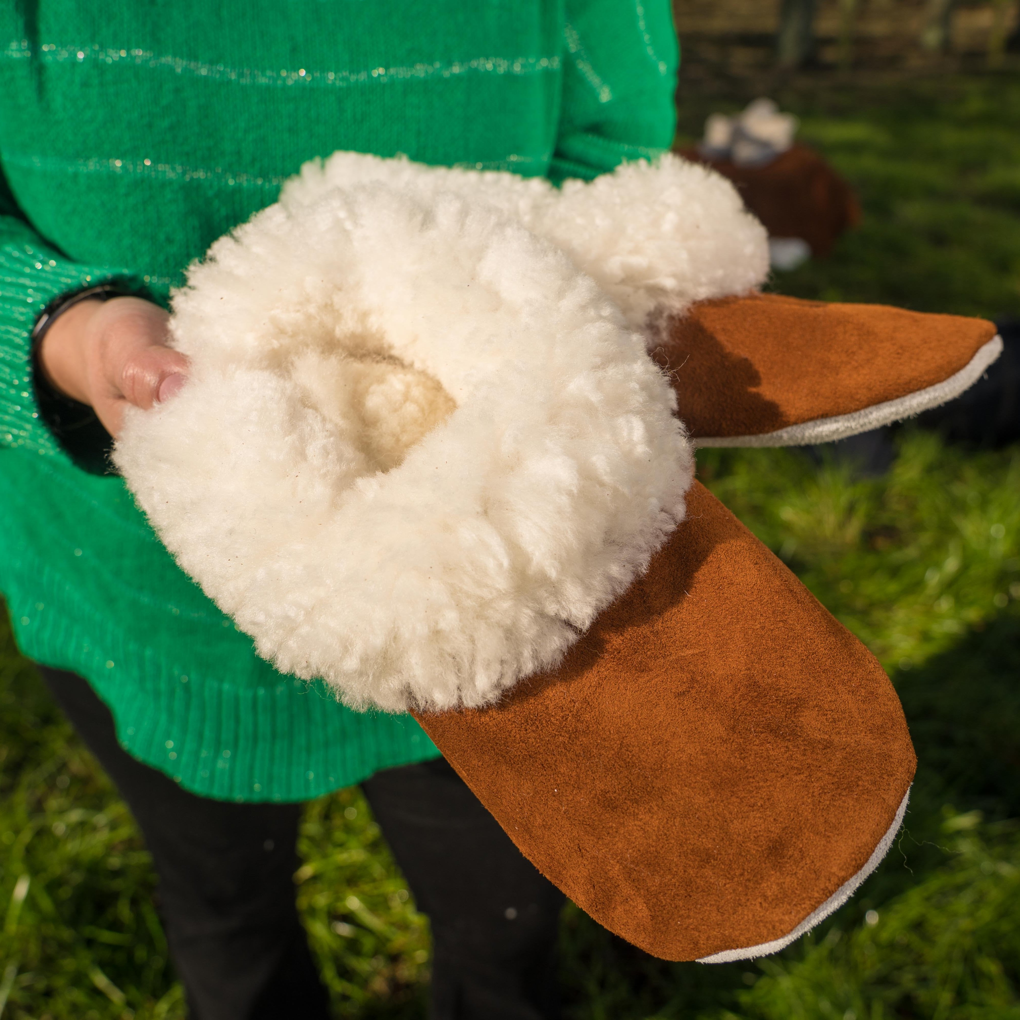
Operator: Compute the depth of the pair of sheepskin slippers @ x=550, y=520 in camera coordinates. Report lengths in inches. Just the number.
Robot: 12.1
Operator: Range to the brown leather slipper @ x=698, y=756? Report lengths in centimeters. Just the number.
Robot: 32.8
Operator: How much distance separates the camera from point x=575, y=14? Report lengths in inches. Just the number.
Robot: 19.3
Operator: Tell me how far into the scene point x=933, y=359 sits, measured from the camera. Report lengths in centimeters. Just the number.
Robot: 39.6
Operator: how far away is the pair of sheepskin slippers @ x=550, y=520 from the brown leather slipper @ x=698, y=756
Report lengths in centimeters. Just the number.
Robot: 8.1
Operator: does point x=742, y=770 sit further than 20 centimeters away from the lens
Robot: Yes.
